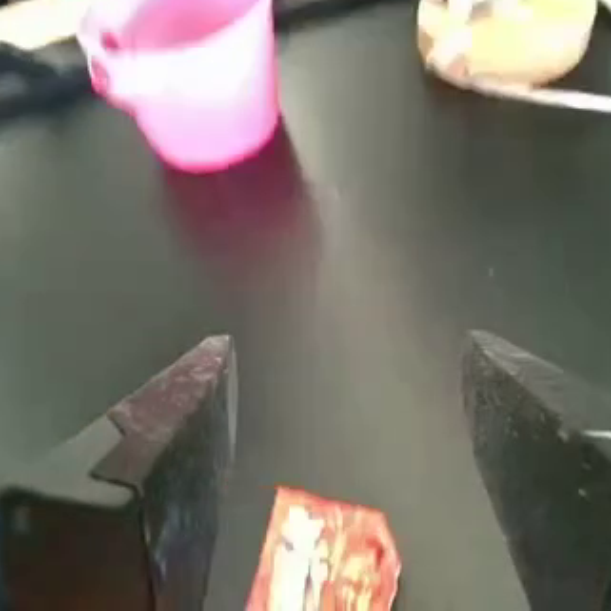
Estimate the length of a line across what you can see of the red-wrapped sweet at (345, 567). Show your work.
Physical span ≈ 6.6 cm
Endpoints: (264, 547), (398, 581)
Span in pixels = √((398 − 264)² + (581 − 547)²) = 138 px
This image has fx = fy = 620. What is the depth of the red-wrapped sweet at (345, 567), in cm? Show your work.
Depth = focal length × physical span / span in pixels = 620 × 6.6 / 138 = 29.7 cm
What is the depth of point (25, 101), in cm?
58.7
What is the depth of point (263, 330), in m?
0.392
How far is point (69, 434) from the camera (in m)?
0.370
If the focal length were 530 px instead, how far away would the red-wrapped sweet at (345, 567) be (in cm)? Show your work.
Depth = focal length × physical span / span in pixels = 530 × 6.6 / 138 = 25.3 cm
